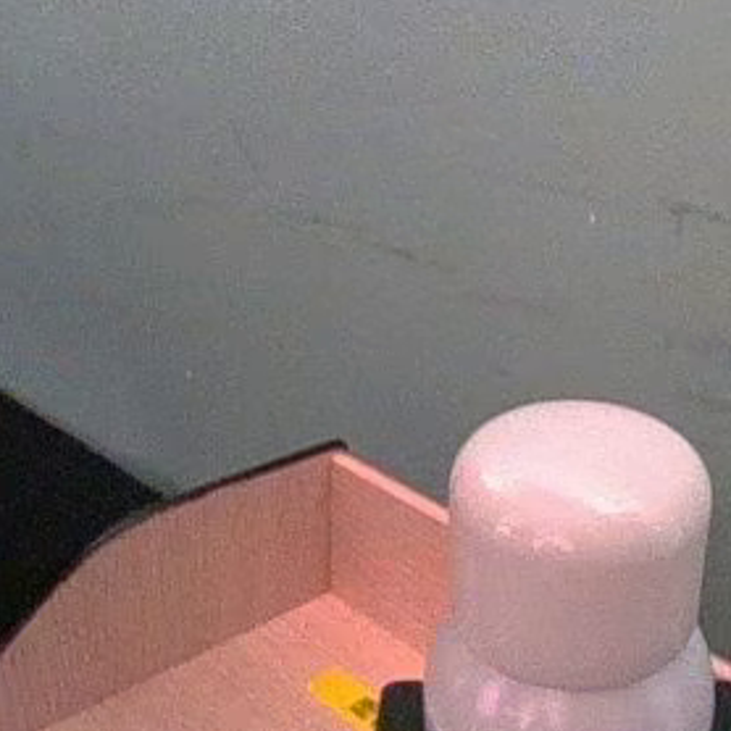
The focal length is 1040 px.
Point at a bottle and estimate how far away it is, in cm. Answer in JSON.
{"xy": [569, 674], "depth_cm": 12.6}
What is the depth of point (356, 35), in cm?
39.3
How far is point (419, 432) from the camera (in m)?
0.434
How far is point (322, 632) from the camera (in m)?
0.338
